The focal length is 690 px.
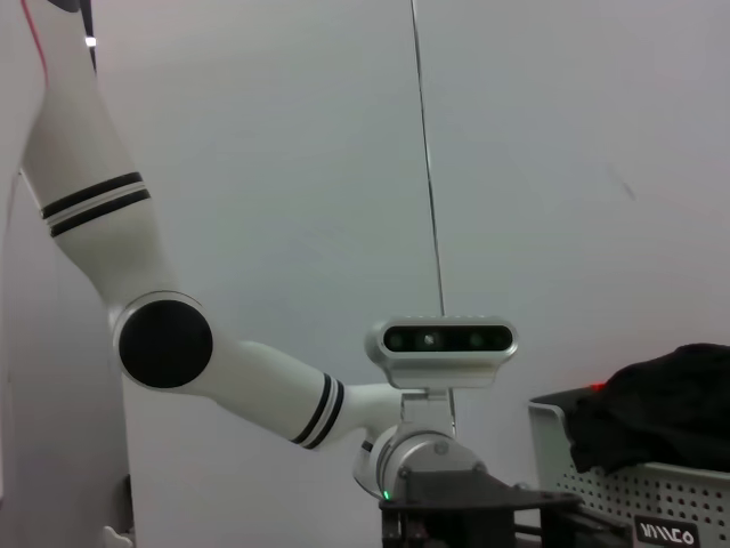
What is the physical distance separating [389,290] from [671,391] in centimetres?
34.8

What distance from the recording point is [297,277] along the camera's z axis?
2.762 ft

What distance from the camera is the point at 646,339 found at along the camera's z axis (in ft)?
2.744

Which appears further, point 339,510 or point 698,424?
point 339,510

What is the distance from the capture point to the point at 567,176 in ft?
2.804

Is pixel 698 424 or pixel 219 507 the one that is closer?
pixel 698 424

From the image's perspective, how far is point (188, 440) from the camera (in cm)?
82.3

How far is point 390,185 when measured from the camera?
0.852m

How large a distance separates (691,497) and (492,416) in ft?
1.085

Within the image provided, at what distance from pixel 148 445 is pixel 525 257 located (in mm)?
504

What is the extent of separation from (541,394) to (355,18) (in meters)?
0.515

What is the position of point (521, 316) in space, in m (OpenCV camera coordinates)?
(0.181, 0.050, 0.841)

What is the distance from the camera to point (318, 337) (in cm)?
83.7

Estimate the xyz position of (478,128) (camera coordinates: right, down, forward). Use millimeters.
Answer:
(131, -183, 858)

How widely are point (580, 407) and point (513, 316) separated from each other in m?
0.246

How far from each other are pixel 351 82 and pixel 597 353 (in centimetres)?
44.6

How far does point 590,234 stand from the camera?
0.849 meters

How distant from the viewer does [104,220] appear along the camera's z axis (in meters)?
0.465

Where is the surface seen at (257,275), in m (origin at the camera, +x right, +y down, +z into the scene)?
(-0.141, 0.000, 0.841)

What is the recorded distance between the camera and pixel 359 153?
0.854 metres

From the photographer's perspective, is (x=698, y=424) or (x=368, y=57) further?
(x=368, y=57)
